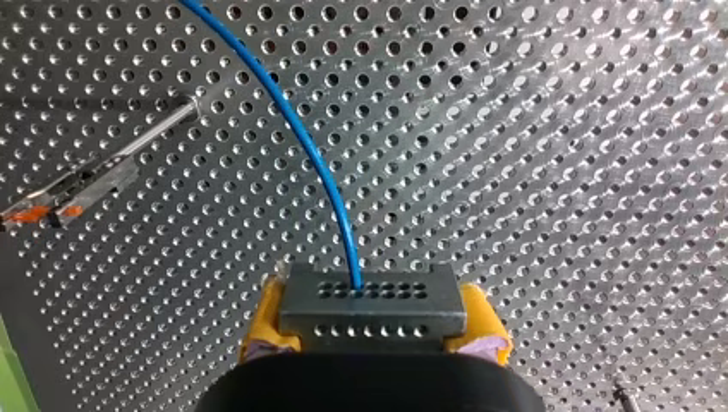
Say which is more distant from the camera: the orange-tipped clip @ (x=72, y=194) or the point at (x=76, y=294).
the point at (x=76, y=294)
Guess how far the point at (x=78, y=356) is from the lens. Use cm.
48.8 centimetres
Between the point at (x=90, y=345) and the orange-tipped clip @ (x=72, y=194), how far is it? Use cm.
31.5 centimetres
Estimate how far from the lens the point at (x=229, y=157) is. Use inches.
14.7 inches
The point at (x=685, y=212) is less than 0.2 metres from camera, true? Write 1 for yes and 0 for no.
0
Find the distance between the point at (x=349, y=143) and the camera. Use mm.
357 millimetres
